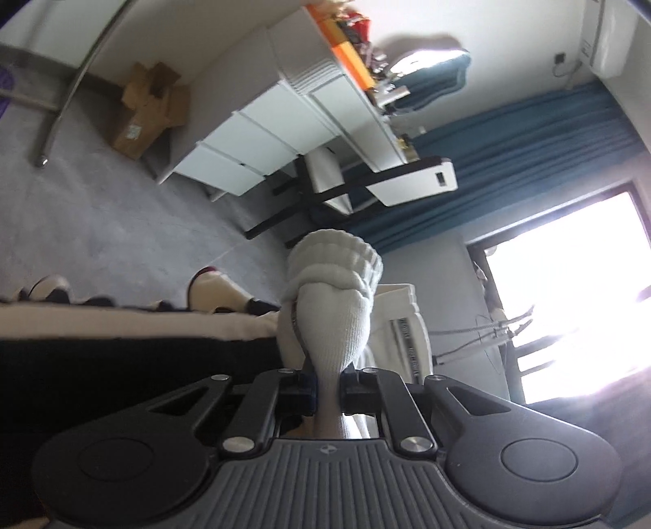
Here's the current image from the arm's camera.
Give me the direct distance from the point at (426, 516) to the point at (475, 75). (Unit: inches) 76.2 in.
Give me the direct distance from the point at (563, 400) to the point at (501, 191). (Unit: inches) 51.7 in.
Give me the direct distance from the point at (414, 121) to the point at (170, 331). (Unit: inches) 75.1 in.
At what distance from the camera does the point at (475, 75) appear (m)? 1.290 m.
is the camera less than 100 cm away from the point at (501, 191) No.
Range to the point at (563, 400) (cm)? 126.9 cm.
